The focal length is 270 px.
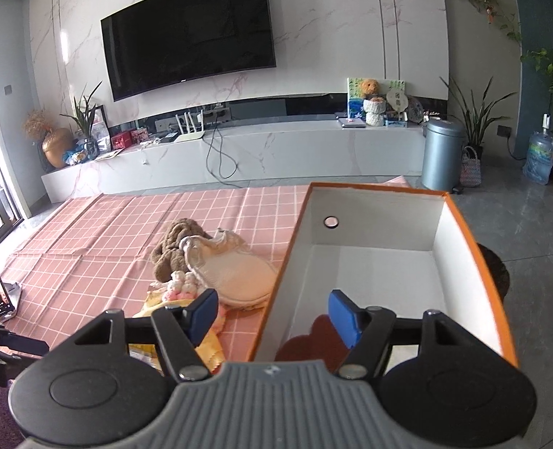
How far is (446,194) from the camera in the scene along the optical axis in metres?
0.332

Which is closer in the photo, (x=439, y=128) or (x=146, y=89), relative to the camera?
(x=439, y=128)

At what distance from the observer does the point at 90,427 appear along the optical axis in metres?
0.033

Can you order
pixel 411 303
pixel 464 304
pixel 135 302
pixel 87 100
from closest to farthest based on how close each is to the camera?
pixel 464 304 → pixel 411 303 → pixel 135 302 → pixel 87 100

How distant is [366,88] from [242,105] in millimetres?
814

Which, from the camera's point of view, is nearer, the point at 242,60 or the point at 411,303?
the point at 411,303

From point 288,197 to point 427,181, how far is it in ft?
3.921

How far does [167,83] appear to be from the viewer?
1.515m

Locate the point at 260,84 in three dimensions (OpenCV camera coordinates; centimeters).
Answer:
(-9.9, -90.8, 158.1)

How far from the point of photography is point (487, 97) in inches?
54.17

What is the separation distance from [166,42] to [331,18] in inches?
41.47

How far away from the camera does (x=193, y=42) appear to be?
1355 mm

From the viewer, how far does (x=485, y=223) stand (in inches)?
42.16

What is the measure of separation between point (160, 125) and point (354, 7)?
5.203ft

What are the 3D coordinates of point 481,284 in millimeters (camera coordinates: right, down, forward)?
(207, 59, 210)

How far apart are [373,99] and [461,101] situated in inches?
29.23

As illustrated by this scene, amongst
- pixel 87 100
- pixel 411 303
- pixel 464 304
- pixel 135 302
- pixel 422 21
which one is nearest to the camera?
pixel 464 304

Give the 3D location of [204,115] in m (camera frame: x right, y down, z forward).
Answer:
(-0.489, -0.744, 1.687)

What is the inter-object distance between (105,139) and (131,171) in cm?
47.6

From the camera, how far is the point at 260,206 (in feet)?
1.910

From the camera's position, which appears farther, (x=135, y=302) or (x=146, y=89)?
(x=146, y=89)

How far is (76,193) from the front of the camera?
186.2 cm

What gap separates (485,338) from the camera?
0.180 meters
